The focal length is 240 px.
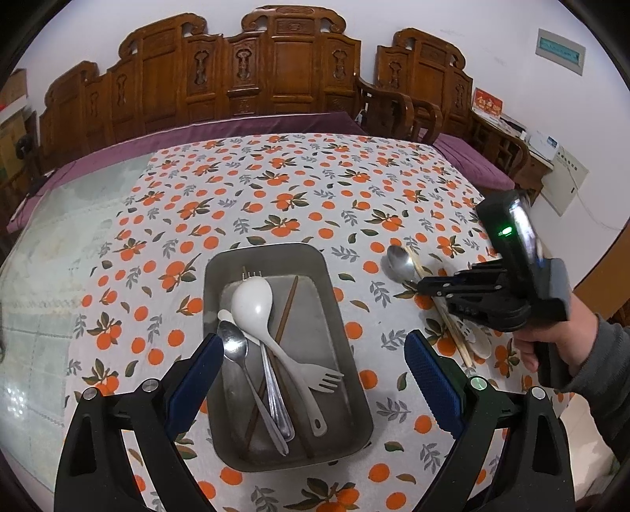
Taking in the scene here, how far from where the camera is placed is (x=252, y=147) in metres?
0.519

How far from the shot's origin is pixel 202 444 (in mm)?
165

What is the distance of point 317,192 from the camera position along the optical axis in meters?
0.412

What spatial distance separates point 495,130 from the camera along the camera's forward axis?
0.939 m

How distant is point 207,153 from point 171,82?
0.867m

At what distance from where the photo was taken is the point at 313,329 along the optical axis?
0.253 metres

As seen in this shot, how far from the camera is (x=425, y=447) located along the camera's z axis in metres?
0.176

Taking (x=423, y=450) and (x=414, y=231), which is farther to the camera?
(x=414, y=231)

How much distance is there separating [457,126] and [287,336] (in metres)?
1.659

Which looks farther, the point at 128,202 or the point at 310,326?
the point at 128,202

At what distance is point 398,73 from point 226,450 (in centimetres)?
158.2

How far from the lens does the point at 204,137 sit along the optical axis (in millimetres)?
824

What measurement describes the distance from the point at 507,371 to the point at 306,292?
0.973 feet

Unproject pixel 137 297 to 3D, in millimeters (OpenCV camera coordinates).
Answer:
(-229, 38, 252)

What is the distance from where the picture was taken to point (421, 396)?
21.3 centimetres

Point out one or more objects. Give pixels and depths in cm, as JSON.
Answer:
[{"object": "red card", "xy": [487, 105], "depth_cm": 105.7}, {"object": "metal tray", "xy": [314, 328], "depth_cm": 25.5}, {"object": "metal spoon", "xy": [234, 347], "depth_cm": 22.5}, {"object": "white fork", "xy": [327, 380], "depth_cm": 21.6}, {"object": "white spoon", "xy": [252, 303], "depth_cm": 22.4}, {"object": "tablecloth", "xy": [276, 189], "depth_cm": 40.8}]

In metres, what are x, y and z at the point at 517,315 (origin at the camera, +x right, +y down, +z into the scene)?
(0.161, 0.038, 0.139)

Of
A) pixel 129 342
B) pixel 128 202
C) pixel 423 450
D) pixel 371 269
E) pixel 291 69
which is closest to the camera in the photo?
pixel 423 450
